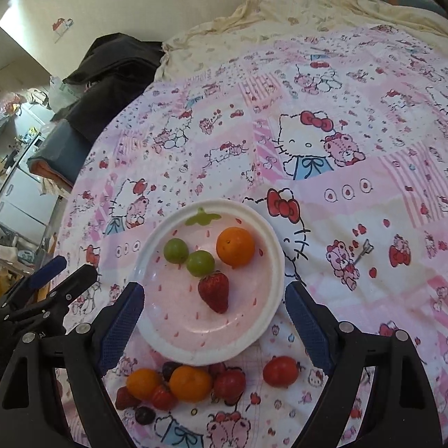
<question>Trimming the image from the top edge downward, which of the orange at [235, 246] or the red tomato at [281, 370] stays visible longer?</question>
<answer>the red tomato</answer>
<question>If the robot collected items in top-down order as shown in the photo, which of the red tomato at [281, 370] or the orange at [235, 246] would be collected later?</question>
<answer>the red tomato</answer>
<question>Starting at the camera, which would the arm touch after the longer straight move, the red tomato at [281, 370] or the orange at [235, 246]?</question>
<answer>the orange</answer>
